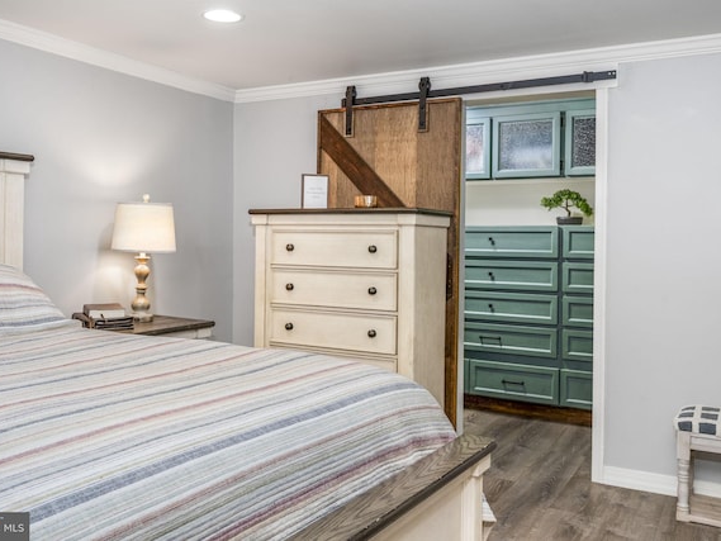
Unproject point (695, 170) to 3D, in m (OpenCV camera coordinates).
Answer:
(1.64, -0.49, 3.35)

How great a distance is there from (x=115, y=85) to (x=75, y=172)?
0.58 metres

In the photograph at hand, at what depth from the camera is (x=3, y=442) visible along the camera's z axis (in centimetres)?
110

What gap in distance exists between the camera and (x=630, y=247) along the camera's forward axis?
349 centimetres

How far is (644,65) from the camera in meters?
3.45

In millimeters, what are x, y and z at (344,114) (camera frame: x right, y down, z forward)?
(-104, -974, 4214)

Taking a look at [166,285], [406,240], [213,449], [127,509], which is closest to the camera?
[127,509]

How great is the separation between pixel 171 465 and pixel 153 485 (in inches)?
2.2

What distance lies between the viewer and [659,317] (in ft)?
11.3

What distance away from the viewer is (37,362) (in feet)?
6.08

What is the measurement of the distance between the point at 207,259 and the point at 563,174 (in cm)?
255

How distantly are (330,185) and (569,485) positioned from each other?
2215 mm

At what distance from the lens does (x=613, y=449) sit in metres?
3.55

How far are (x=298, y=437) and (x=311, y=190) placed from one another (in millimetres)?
2854

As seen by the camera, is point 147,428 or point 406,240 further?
point 406,240

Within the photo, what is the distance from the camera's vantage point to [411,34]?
3304mm

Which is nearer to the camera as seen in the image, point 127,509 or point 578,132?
point 127,509

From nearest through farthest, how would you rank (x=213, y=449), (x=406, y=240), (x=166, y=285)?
1. (x=213, y=449)
2. (x=406, y=240)
3. (x=166, y=285)

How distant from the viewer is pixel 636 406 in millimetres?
3494

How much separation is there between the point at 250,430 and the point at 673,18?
2.76 meters

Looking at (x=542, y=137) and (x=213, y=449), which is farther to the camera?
(x=542, y=137)

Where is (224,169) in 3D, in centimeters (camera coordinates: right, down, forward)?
(-92, -69, 458)

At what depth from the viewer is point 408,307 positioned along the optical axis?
3.29 metres
